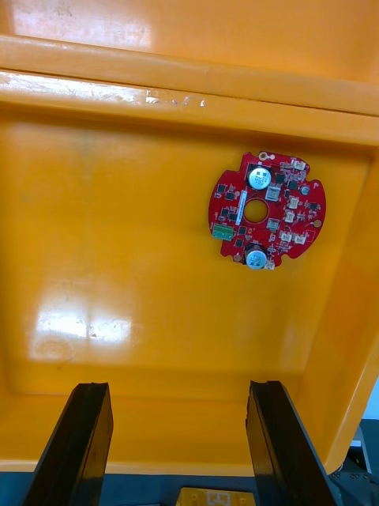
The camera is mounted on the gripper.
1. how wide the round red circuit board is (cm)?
9.2
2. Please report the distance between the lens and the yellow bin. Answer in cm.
25.6
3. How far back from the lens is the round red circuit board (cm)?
24.6
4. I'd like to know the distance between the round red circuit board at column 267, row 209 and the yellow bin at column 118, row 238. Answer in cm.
12.2
